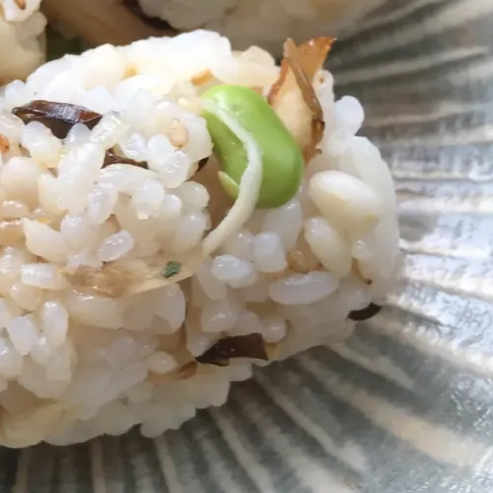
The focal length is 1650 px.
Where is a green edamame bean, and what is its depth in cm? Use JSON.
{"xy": [262, 134], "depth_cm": 18.2}
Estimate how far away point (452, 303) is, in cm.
19.4
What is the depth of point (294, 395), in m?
0.20
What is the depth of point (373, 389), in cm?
19.2
